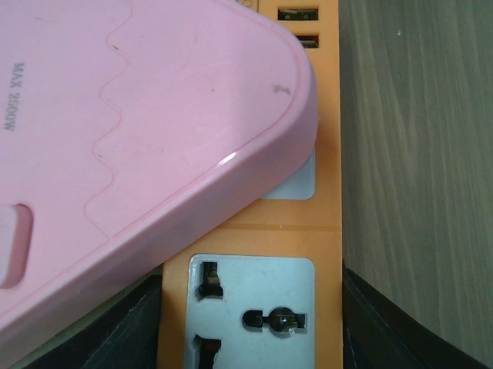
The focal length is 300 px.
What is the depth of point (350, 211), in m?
0.13
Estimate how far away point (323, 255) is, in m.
0.08
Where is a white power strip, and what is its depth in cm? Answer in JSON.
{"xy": [257, 284], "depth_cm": 7.9}
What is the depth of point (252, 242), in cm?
8.0
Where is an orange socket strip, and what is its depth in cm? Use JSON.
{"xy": [293, 228], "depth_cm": 8.0}
